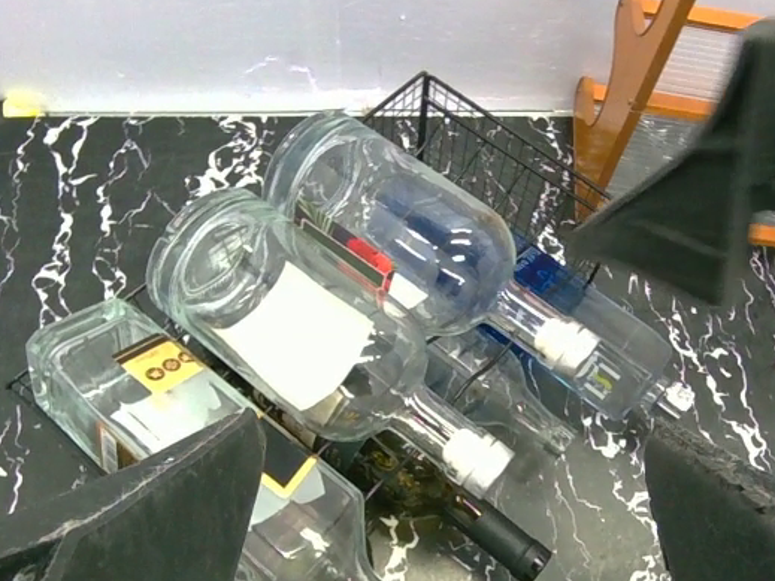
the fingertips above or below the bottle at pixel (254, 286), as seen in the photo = below
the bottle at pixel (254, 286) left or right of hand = left
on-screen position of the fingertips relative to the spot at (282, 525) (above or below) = above
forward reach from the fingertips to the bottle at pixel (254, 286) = 20.5 centimetres
